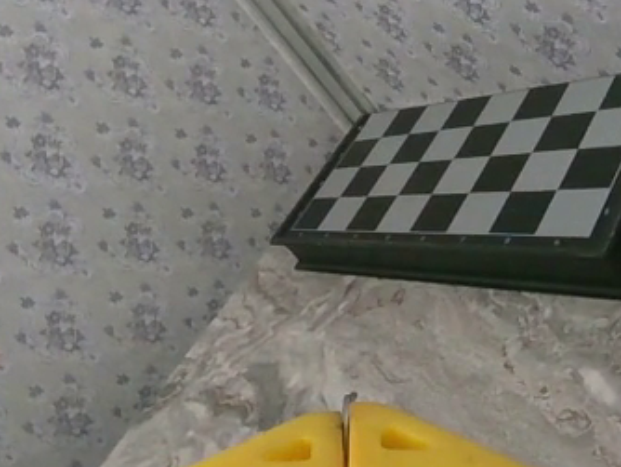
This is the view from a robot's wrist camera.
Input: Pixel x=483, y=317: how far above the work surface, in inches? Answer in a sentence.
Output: Measured up from the work surface, pixel x=483, y=317 is at 0 in.
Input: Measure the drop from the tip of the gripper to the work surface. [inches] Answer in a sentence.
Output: To bring its tips level with the work surface, the hand must descend 11 in.
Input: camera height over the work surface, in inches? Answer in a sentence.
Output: The camera is 14 in above the work surface.
